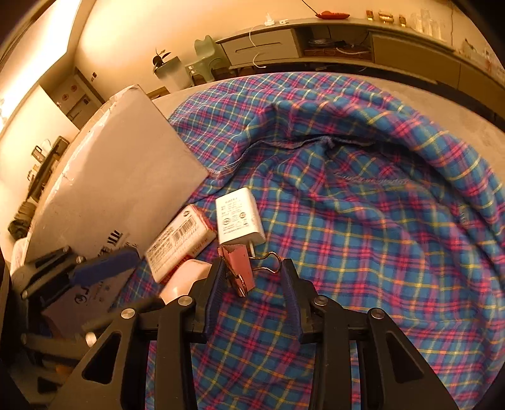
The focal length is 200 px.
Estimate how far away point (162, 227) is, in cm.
17.2
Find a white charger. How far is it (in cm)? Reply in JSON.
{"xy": [239, 221], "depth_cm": 13.3}
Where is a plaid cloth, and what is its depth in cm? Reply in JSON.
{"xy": [383, 209], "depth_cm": 11.3}
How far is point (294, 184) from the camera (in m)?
0.141
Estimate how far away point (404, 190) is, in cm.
10.1
